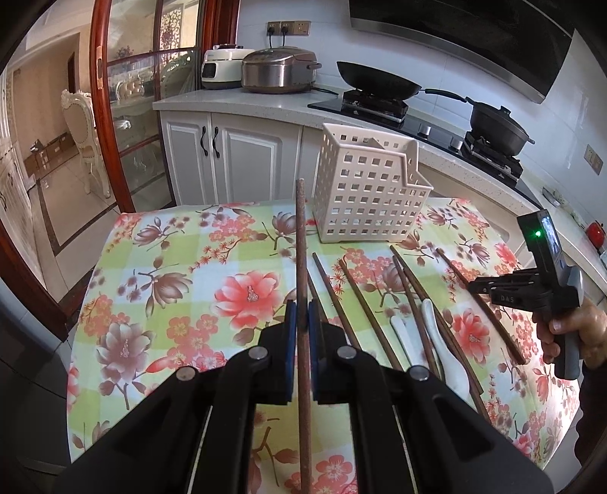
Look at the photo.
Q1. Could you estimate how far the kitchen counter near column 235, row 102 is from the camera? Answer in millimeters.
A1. 621 mm.

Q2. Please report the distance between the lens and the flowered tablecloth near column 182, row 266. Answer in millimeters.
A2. 271 mm.

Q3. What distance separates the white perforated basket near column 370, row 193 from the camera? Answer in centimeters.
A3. 27.1 cm.

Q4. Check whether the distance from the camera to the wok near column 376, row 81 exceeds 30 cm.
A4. Yes.

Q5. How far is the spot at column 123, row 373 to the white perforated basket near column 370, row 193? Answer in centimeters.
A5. 34.9 cm.

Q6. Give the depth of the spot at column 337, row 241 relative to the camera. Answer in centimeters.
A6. 32.9 cm.

